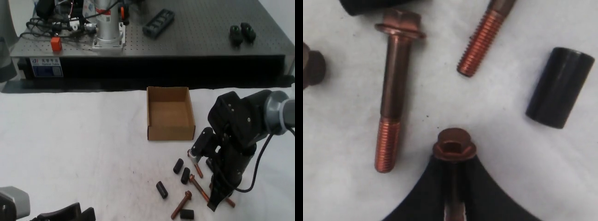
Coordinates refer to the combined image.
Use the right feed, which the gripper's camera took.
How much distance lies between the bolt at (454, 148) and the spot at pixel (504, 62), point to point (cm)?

That's roughly 4 centimetres.

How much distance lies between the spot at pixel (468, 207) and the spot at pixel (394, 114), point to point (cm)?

That's roughly 5 centimetres.

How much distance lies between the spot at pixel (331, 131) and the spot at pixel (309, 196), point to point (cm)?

That's roughly 4 centimetres.

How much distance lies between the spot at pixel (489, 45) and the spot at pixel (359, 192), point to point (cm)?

That's roughly 9 centimetres.

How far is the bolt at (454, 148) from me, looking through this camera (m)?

It's about 0.10 metres away.

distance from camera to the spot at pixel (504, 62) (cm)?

Somewhere near 10 centimetres.

